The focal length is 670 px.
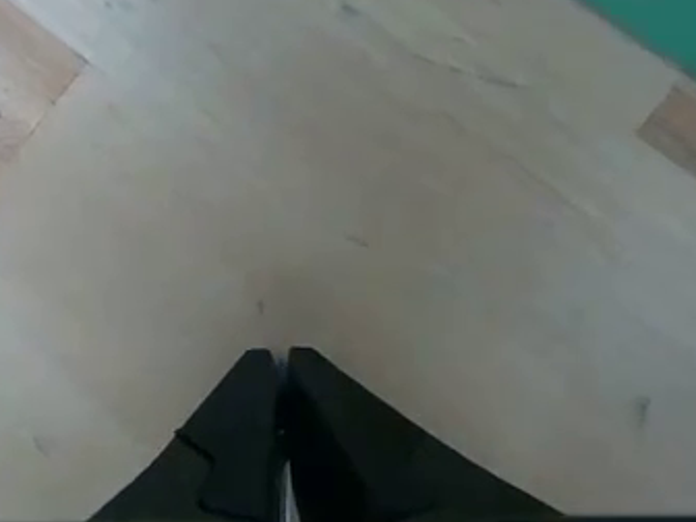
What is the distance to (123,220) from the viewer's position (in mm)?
101

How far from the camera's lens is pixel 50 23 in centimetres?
10.2

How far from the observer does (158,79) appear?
10.2 cm

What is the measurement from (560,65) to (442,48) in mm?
17

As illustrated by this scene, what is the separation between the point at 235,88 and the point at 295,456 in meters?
0.06

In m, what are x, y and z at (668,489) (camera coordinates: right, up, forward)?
(0.044, -0.032, 0.103)

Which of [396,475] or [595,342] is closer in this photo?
[396,475]

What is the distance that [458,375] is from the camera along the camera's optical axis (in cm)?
10.2

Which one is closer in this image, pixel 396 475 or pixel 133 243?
pixel 396 475

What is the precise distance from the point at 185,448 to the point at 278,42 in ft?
0.21

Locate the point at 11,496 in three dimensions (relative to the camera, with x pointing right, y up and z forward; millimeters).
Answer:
(-53, -37, 98)

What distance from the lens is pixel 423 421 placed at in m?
0.10

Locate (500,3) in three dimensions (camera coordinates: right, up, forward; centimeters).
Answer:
(2.2, 3.8, 10.5)

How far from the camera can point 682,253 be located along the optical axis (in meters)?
0.10

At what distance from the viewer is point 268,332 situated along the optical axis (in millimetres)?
101

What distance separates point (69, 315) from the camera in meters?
0.10

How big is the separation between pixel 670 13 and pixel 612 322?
0.05 meters

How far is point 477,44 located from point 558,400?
0.05m

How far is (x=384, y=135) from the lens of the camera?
10.3 centimetres

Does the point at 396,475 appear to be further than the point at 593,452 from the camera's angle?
No
